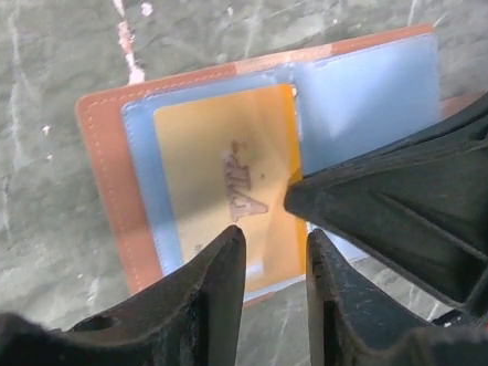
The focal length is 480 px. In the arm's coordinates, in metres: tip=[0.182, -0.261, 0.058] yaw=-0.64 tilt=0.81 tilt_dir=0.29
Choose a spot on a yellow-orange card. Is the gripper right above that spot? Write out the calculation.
Yellow-orange card: pixel (227, 135)
Where the gripper would land: (211, 194)
Gap right in the picture ≈ 0.008 m
Gap up in the picture ≈ 0.023 m
Picture right, in the arm's axes = (cos(yaw), sin(yaw)) = (cos(-0.64), sin(-0.64)) = (0.802, -0.597)
Picture up, in the arm's axes = (-sin(yaw), cos(yaw)) = (0.597, 0.802)
Move = gap right × picture right + gap up × picture up = 0.008 × (0.802, -0.597) + 0.023 × (0.597, 0.802) = (0.020, 0.014) m
New position = tip + move = (0.182, -0.261) + (0.020, 0.014) = (0.202, -0.247) m
Length of the move = √(0.020² + 0.014²) = 0.024 m
Lined up (within 0.02 m)? 0.024 ≥ 0.02, so no
